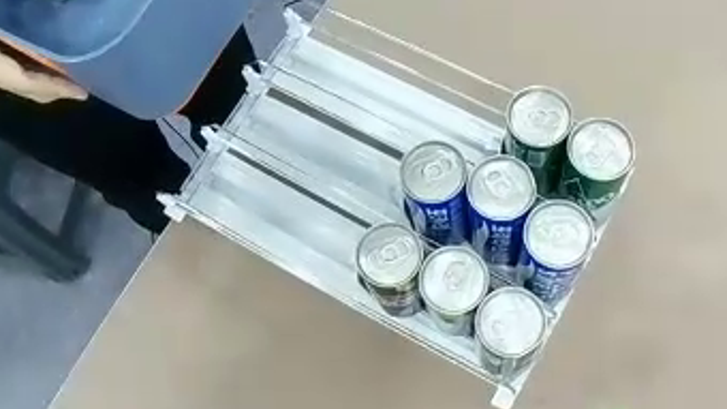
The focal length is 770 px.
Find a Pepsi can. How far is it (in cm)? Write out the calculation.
Position in the image: (501, 191)
Edge pixels: (471, 213), (527, 213)
Span in pixels = 527 - 471 = 56 px
Real span ~ 4.1 cm
Distance from the camera = focal length * real span / span in pixels = 770 * 4.1 / 56 = 56.4 cm
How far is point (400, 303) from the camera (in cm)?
61.0
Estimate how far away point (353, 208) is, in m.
0.72
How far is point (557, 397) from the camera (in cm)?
64.4
